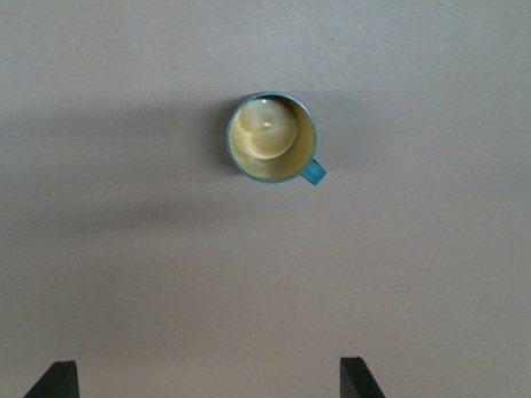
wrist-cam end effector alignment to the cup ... Right by 49 millimetres, then up by 100 millimetres.
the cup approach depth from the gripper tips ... 339 millimetres.
